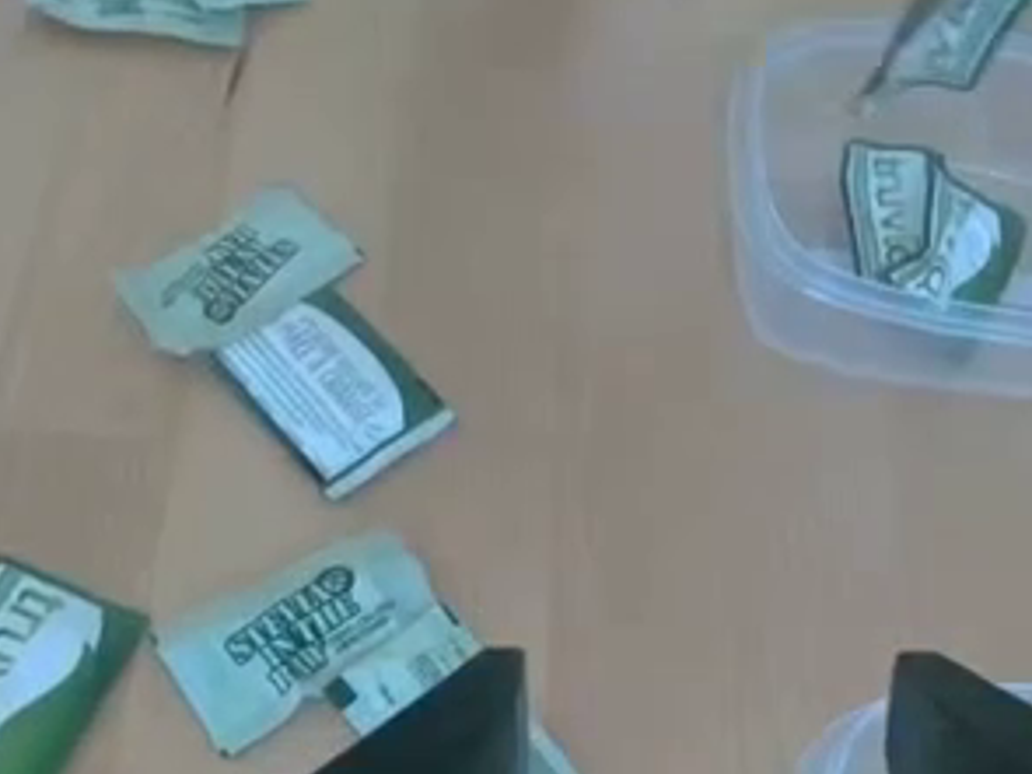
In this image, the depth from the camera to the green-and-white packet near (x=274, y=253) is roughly 0.31m.
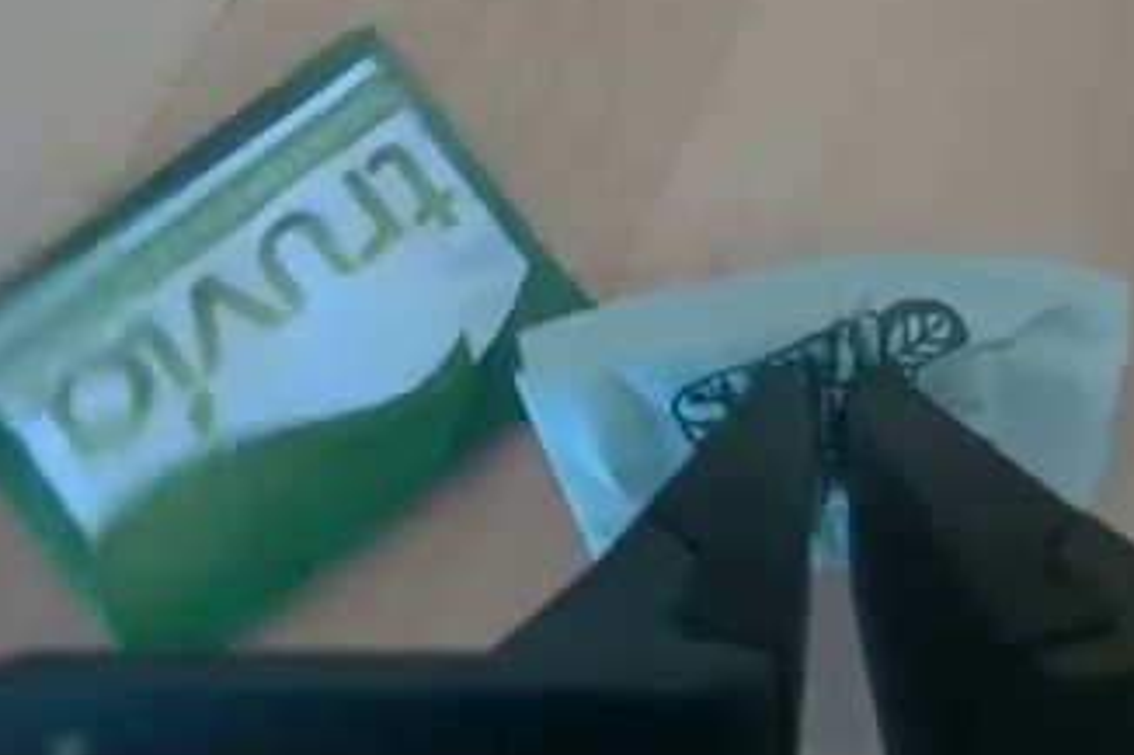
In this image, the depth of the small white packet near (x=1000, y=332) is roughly 0.11m.
